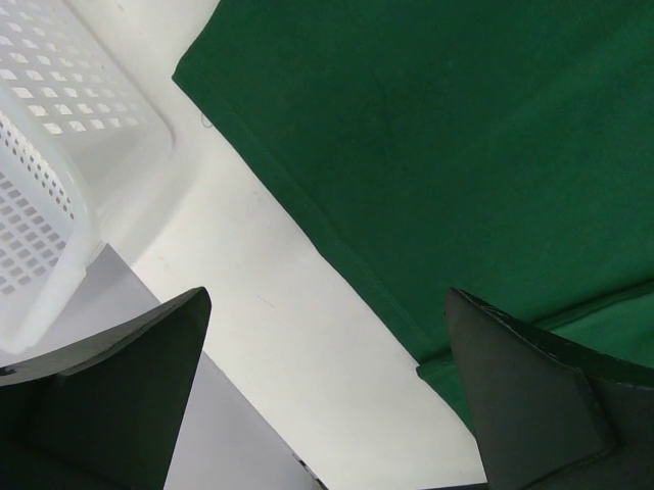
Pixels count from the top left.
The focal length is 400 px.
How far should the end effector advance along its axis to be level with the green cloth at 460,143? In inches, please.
~3.6 in
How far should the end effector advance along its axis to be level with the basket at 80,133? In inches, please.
~3.8 in
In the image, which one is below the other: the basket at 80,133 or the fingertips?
the fingertips
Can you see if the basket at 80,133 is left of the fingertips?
yes
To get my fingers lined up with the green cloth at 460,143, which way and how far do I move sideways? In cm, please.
right 6.9 cm
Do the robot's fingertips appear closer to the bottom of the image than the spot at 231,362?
no
